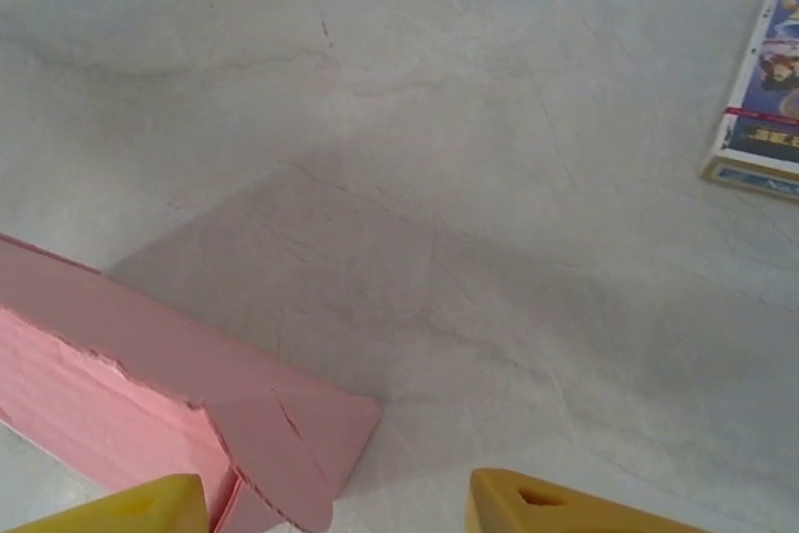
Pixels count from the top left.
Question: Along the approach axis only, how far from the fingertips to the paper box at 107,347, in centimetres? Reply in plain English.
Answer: In the pointing direction, the distance still to close between the jaws and the paper box at 107,347 is 3.8 cm.

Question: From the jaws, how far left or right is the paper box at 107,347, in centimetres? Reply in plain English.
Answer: In the left-right direction, the paper box at 107,347 is displaced from the claw by 4.7 cm to the left.

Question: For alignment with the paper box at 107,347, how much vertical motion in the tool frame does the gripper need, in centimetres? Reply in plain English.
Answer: In tool coordinates, the vertical delta from the gripper's pointing axis to the paper box at 107,347 is 0.5 cm up.

